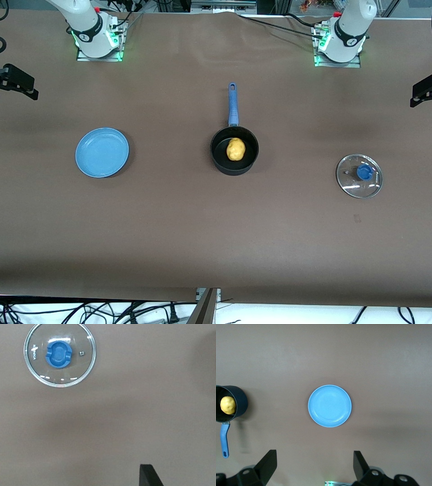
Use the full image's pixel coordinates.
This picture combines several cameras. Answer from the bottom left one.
Q1. How much should the end effector move right or left, up or down, and forward or back to get to the lid seen at (60,351)?
A1. left 4.2 cm, then up 8.4 cm, then forward 37.4 cm

